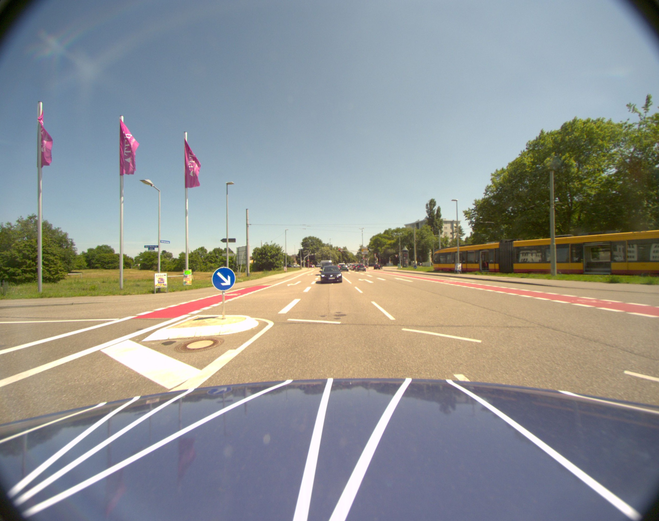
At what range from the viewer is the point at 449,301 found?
9.20 m

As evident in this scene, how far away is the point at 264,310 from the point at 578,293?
14.3 metres

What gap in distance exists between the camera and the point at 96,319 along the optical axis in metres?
7.82

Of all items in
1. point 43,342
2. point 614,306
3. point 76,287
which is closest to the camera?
point 43,342

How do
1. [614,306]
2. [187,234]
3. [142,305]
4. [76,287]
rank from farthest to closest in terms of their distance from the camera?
[76,287]
[187,234]
[142,305]
[614,306]

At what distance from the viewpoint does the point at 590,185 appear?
25.9 meters

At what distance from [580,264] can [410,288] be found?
15.5m

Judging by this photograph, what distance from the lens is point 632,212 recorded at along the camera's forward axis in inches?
1024

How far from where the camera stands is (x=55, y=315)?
865 cm

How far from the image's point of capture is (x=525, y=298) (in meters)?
9.60

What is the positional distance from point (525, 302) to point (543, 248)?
16.0 meters

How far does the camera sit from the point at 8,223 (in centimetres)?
3907

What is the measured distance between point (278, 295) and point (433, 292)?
816cm

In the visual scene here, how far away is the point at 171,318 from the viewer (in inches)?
297

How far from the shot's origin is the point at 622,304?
8.07 m

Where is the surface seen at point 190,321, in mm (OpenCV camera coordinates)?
(-4366, 1797, 7192)

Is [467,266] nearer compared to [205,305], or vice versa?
[205,305]

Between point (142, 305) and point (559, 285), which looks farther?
point (559, 285)

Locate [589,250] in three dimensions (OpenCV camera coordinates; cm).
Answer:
(2169, -103, 1940)

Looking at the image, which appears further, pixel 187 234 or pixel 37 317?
pixel 187 234

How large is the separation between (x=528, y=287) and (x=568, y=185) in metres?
26.7

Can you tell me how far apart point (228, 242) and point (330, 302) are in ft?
44.2

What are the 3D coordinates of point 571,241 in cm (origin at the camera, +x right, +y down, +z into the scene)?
(1939, -177, 1867)
